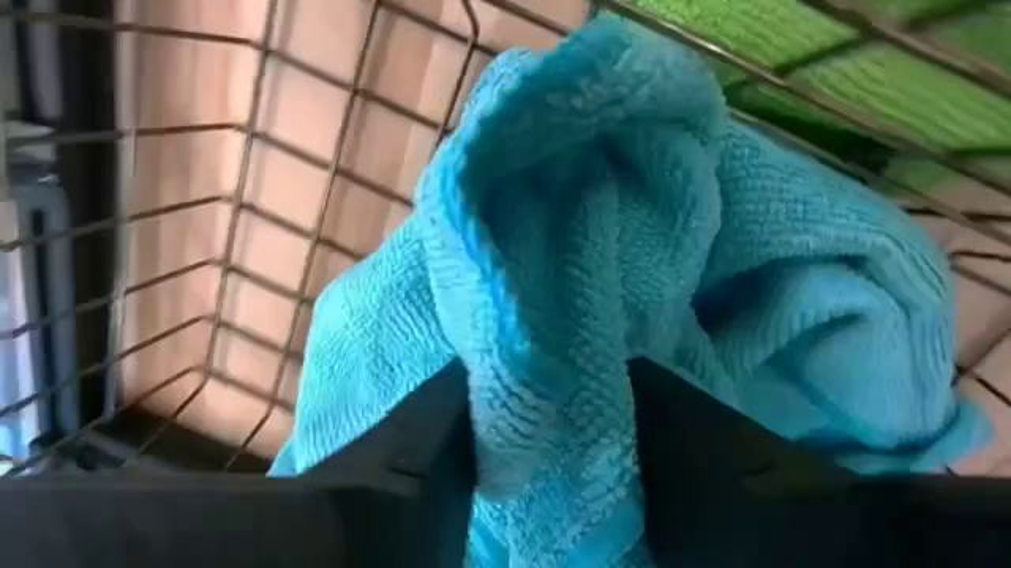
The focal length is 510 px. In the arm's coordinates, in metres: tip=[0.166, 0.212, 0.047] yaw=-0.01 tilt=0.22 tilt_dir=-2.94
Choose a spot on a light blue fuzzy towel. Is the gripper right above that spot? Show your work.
Light blue fuzzy towel: pixel (632, 317)
Going straight down, the gripper lands at: (556, 377)
Error right in the image ≈ 0.014 m
Error up in the image ≈ 0.020 m
Image right, in the arm's axes = (cos(yaw), sin(yaw)) = (cos(-0.01), sin(-0.01)) = (1.000, -0.010)
Image up, in the arm's axes = (-sin(yaw), cos(yaw)) = (0.010, 1.000)
Move = error right × image right + error up × image up = 0.014 × (1.000, -0.010) + 0.020 × (0.010, 1.000) = (0.014, 0.020) m
New position = tip + move = (0.166, 0.212) + (0.014, 0.020) = (0.180, 0.232) m
Distance to move = √(0.014² + 0.020²) = 0.024 m
Lined up (within 0.02 m)? 0.024 ≥ 0.02, so no
